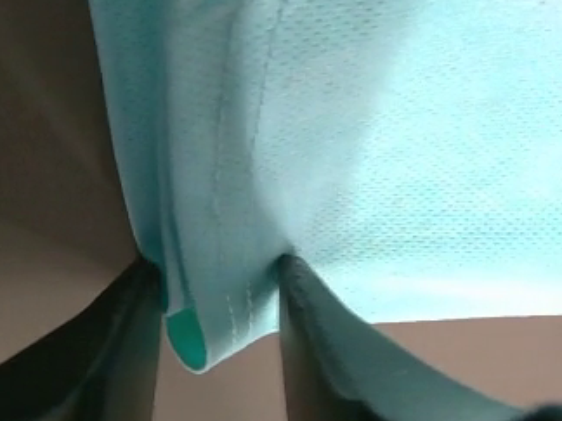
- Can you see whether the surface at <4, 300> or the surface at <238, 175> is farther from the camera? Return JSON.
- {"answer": "surface at <4, 300>"}
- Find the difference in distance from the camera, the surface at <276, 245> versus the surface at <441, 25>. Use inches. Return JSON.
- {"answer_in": 1.2}
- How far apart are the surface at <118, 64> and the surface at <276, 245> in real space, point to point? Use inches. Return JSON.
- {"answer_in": 2.1}
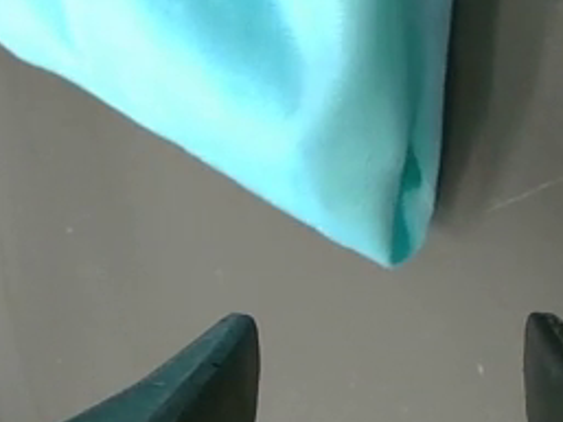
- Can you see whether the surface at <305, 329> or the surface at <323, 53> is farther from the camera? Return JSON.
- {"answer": "surface at <305, 329>"}
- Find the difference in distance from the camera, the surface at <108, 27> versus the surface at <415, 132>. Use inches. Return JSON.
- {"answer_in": 1.6}
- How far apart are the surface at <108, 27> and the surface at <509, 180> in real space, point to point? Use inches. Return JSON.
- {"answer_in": 3.8}
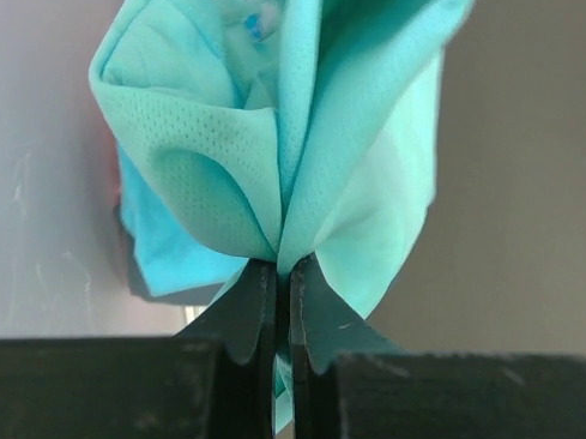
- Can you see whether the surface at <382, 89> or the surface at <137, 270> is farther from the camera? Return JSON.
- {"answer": "surface at <137, 270>"}
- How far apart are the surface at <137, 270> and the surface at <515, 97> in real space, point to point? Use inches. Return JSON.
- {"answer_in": 15.6}
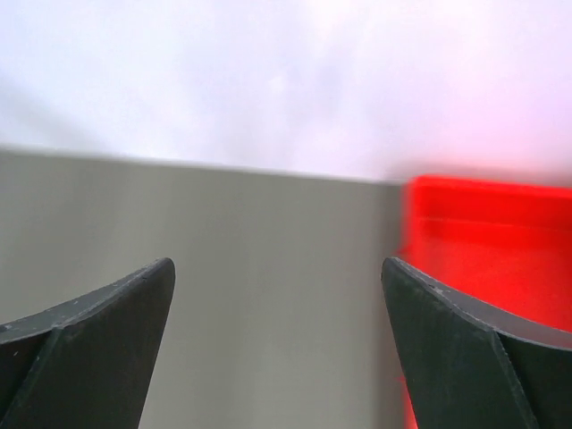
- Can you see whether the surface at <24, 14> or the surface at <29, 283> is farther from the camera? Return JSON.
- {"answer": "surface at <29, 283>"}
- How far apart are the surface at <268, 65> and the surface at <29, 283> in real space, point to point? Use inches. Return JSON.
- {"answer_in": 15.6}
